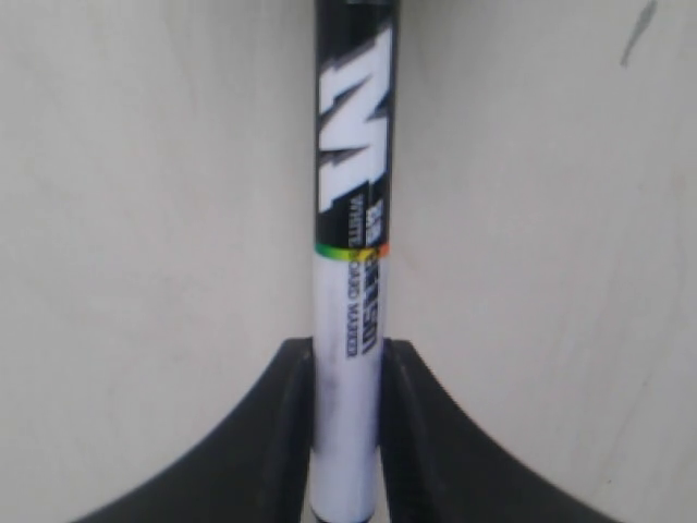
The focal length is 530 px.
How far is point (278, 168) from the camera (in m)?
0.131
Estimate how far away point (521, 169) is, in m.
0.129
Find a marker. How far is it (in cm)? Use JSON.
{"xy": [356, 32], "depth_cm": 7.9}
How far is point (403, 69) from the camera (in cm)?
12.1
